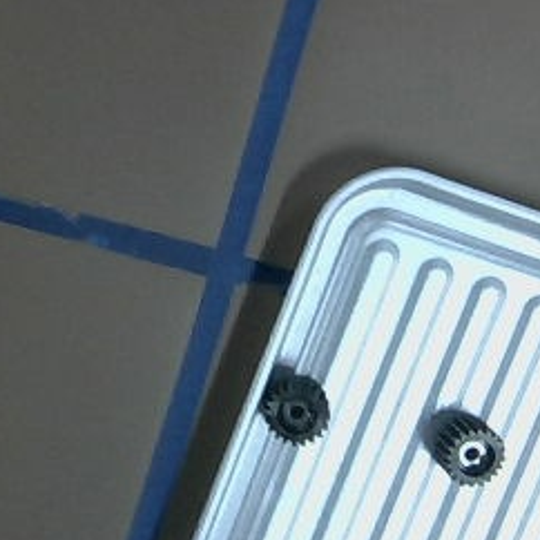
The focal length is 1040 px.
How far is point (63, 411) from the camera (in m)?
0.350
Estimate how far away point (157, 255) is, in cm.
34.6
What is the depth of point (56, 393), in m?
0.349
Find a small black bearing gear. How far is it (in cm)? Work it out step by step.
Location: (293, 402)
Edges: (266, 393), (326, 422)
Apparent size = √((326 − 266)² + (422 − 393)²) = 67 px
True size ≈ 2.2 cm
Distance = focal length × true size ÷ apparent size = 1040 × 2.2 ÷ 67 = 34.1 cm
